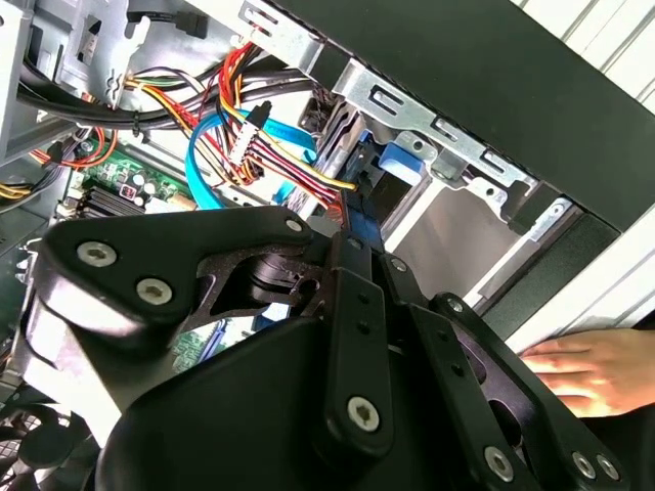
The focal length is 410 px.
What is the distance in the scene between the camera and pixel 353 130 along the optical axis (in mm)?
180

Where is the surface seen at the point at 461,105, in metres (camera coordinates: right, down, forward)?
(0.044, -0.045, 0.132)

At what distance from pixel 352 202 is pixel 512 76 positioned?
0.067 m

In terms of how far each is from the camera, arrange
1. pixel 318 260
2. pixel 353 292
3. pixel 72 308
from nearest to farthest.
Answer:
pixel 72 308
pixel 353 292
pixel 318 260

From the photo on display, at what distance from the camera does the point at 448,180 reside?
165 millimetres

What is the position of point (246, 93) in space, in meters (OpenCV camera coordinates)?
(-0.045, -0.084, 0.225)

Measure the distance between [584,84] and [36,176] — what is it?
14.38 inches

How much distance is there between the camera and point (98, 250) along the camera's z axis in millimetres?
72

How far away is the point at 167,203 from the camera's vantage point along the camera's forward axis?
318mm

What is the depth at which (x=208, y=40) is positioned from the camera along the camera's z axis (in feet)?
0.909

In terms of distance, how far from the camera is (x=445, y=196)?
291mm

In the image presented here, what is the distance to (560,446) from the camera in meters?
0.082

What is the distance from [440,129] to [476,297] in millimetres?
78

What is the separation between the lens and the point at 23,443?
320 millimetres

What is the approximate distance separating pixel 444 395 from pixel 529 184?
0.346ft

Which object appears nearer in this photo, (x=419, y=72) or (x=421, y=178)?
(x=419, y=72)

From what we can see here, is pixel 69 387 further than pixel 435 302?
No

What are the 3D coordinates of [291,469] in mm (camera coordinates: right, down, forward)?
(-5, 33, 59)

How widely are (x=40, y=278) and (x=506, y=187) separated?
0.509 ft

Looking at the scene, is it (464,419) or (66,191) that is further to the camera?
(66,191)

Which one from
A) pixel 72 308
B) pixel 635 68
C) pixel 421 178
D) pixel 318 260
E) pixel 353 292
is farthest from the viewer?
pixel 635 68

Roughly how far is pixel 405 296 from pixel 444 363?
0.100 feet

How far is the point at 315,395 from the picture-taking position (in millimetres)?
71
